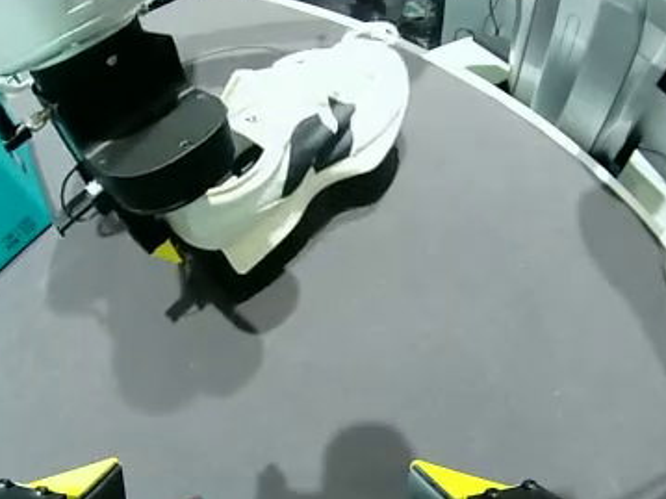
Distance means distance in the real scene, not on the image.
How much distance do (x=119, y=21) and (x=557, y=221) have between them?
1.473 feet

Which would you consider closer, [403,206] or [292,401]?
[292,401]

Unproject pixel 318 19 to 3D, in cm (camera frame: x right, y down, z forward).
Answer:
(-1.4, -47.4, 70.4)

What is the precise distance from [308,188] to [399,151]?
0.562ft

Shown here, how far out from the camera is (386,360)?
12.69 inches

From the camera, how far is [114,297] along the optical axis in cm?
36.2

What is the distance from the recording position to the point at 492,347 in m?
0.327

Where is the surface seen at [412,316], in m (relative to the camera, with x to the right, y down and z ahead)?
(0.072, 0.058, 0.345)

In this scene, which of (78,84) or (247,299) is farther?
(247,299)

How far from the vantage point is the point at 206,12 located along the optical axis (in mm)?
782

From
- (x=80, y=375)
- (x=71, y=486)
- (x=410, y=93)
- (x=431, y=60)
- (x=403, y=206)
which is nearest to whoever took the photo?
(x=71, y=486)

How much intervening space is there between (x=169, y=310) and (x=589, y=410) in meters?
0.416

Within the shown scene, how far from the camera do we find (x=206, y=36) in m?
0.689

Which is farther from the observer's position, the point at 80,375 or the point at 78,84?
the point at 80,375

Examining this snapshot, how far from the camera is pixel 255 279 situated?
1.210ft

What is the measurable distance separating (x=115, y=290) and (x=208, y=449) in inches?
7.79

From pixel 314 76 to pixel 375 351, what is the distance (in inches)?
9.53

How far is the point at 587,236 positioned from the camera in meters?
0.398

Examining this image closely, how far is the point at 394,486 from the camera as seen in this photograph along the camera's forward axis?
0.263 metres

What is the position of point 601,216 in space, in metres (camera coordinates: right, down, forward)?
(0.344, -0.061, 0.418)

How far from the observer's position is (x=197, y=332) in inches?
13.32

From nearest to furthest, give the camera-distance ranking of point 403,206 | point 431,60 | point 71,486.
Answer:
point 71,486 < point 403,206 < point 431,60

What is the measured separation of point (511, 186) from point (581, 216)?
0.099 m
